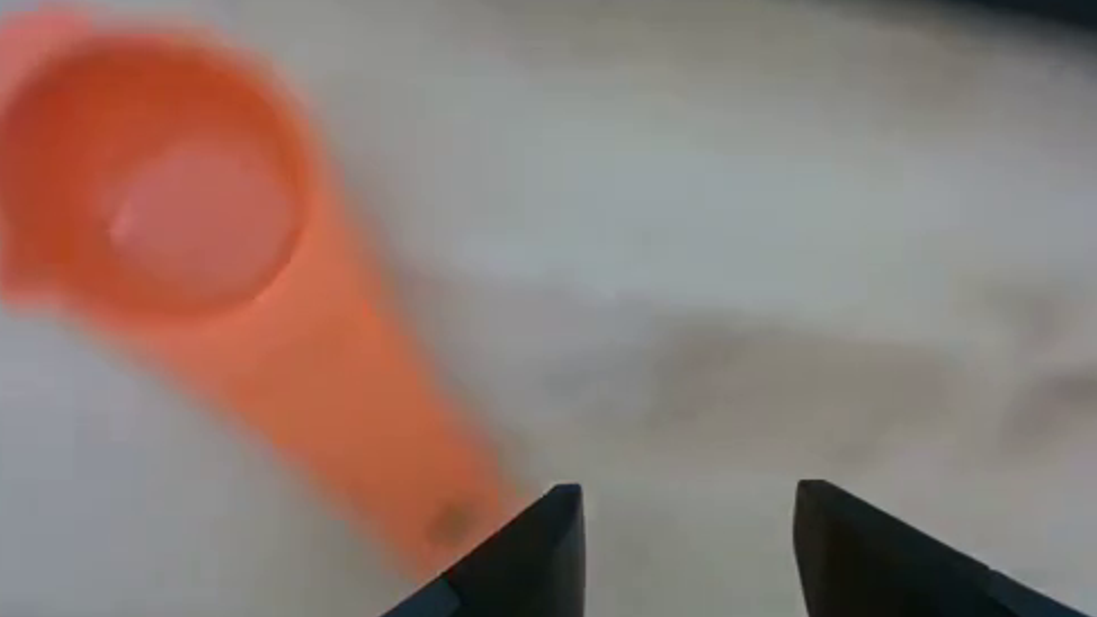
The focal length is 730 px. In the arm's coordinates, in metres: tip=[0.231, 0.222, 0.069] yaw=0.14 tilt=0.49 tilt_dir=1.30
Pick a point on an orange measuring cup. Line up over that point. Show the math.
Orange measuring cup: at (167, 219)
Spot straight below the gripper: (597, 493)
Gap right in the image ≈ -0.096 m
Gap up in the image ≈ 0.059 m
Image right, in the arm's axes = (cos(yaw), sin(yaw)) = (cos(0.14), sin(0.14)) = (0.990, 0.140)
Image up, in the arm's axes = (-sin(yaw), cos(yaw)) = (-0.140, 0.990)
Move = gap right × image right + gap up × image up = -0.096 × (0.990, 0.140) + 0.059 × (-0.140, 0.990) = (-0.103, 0.045) m
Target = tip + move = (0.231, 0.222) + (-0.103, 0.045) = (0.128, 0.267) m
Length of the move = √((-0.103)² + 0.045²) = 0.112 m
Lined up before moving (within 0.02 m)? 0.112 ≥ 0.02, so no
